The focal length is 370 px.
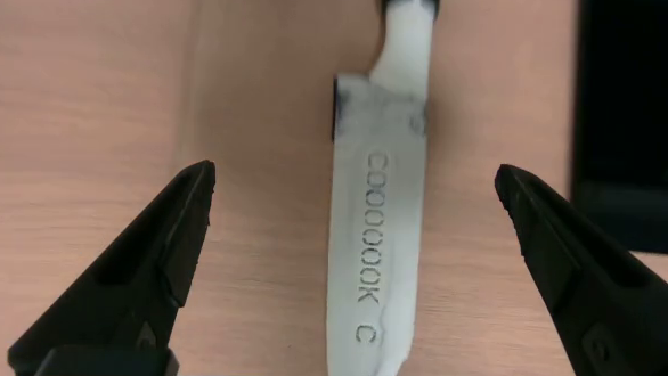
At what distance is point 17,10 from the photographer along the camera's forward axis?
172 millimetres

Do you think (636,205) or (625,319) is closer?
(625,319)

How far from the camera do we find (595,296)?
0.264ft

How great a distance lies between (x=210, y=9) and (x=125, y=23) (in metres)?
0.04

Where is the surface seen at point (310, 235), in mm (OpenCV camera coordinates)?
(-11, 23, 182)

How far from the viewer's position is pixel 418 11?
173 mm

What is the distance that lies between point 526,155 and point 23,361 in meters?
0.20

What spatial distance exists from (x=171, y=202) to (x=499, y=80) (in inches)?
6.44

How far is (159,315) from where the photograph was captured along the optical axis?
87 mm

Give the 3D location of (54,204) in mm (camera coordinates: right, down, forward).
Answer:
(-135, 8, 177)

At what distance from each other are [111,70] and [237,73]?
59mm

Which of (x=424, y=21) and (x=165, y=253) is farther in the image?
(x=424, y=21)

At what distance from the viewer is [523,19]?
185 millimetres

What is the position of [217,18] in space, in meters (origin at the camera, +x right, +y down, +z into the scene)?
(-0.055, -0.080, 0.173)

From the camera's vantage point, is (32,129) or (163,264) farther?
(32,129)

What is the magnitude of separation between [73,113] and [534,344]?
0.833ft

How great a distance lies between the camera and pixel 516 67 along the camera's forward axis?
186 mm

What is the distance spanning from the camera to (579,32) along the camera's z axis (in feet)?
0.61

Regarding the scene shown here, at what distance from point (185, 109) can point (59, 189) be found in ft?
0.24

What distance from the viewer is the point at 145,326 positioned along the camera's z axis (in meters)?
0.08

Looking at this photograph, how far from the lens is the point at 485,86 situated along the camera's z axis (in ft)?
0.61
